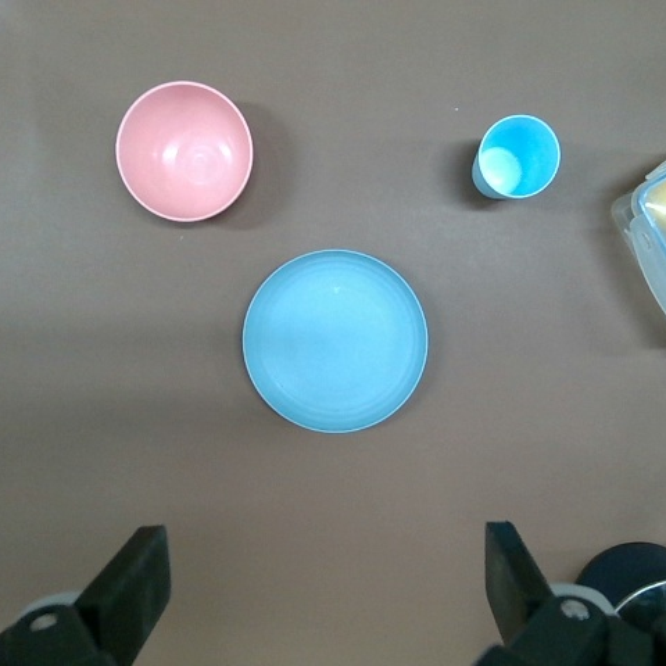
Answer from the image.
tool tip to the blue plate @ (x=335, y=325) (mm)	440
